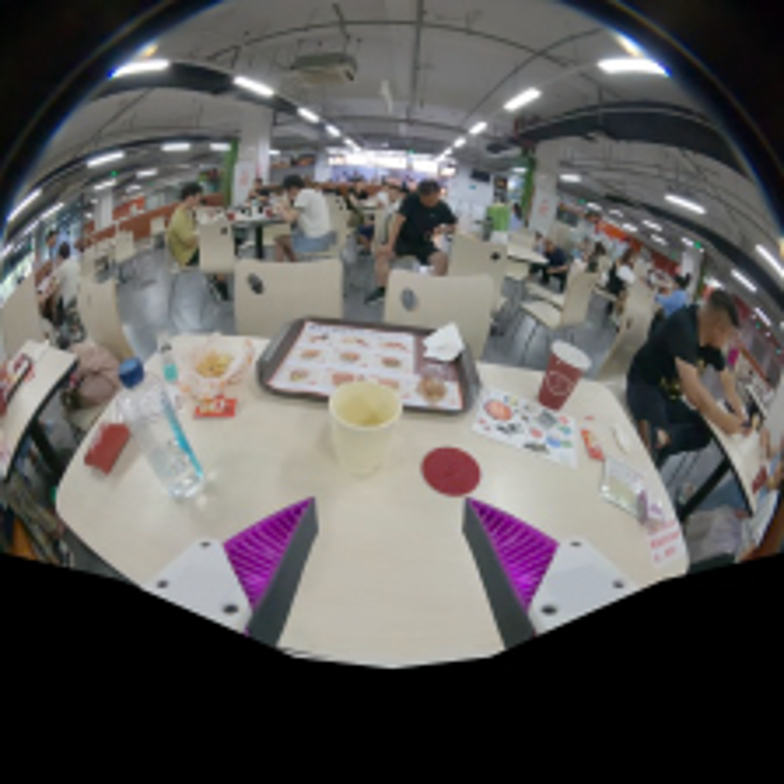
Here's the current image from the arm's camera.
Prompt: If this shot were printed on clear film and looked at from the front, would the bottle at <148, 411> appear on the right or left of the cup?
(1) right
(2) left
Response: 2

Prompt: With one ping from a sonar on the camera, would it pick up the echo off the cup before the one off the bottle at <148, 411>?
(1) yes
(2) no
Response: 2

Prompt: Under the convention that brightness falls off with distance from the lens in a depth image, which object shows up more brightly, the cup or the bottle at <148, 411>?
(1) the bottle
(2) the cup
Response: 1

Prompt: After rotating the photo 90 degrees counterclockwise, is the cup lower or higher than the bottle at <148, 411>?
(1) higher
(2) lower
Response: 1

